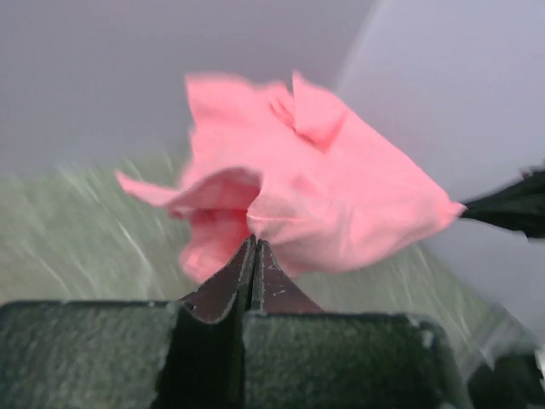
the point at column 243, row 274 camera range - 100 mm
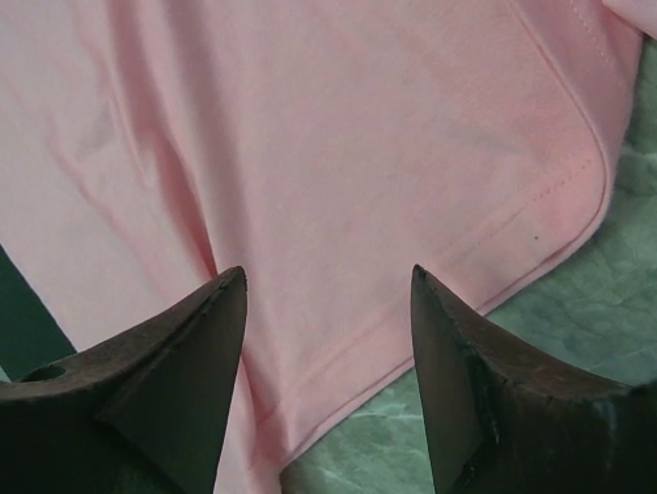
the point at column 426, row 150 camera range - 183 mm
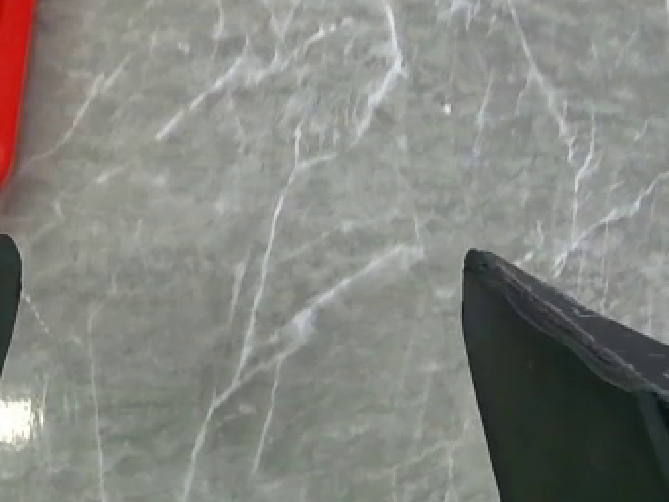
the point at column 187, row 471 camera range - 373 mm
